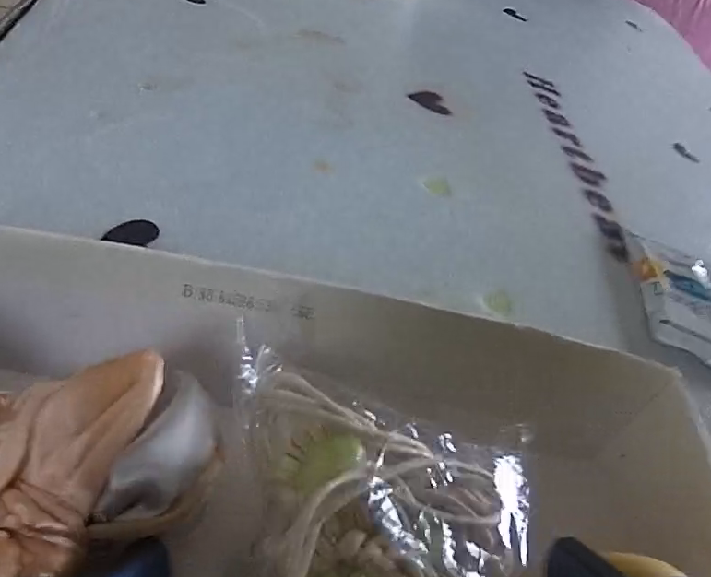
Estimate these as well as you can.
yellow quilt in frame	False.
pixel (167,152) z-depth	29 cm.
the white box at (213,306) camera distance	18 cm.
